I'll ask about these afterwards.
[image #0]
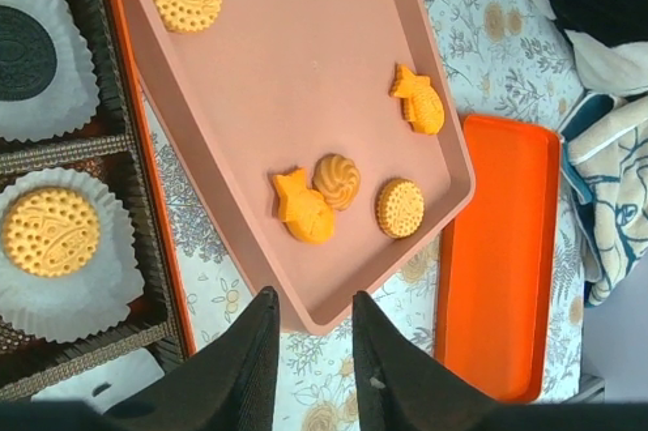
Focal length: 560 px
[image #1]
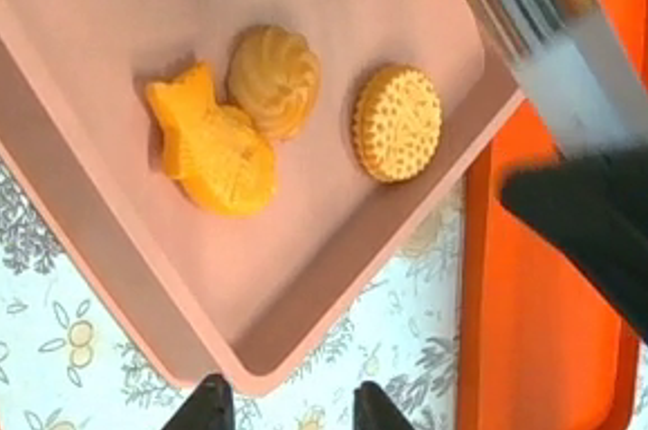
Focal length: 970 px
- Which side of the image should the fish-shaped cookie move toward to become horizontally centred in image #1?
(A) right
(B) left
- A
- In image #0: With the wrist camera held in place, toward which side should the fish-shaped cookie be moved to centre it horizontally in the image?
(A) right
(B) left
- B
